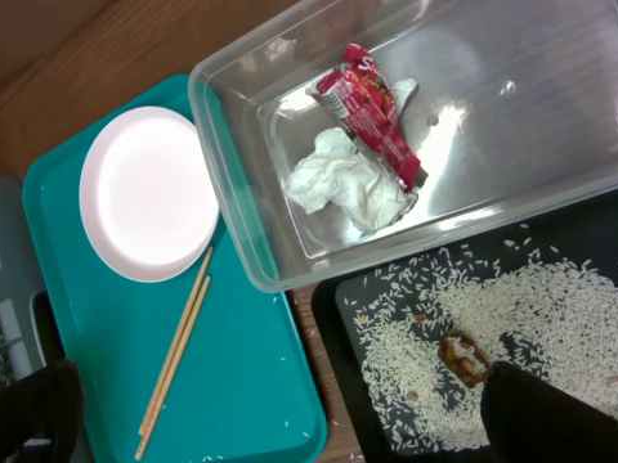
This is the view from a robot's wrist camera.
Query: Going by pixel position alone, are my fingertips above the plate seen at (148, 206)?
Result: No.
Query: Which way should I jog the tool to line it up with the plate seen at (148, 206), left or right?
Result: Left.
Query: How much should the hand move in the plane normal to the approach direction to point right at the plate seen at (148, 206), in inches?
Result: 5.9 inches left and 3.9 inches down.
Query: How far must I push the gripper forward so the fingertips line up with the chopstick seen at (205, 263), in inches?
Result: 12.2 inches.
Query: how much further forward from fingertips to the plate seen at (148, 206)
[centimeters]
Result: 36.2 centimeters.
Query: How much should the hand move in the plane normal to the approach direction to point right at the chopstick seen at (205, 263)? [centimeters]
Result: 8.1 centimeters left and 14.2 centimeters down.
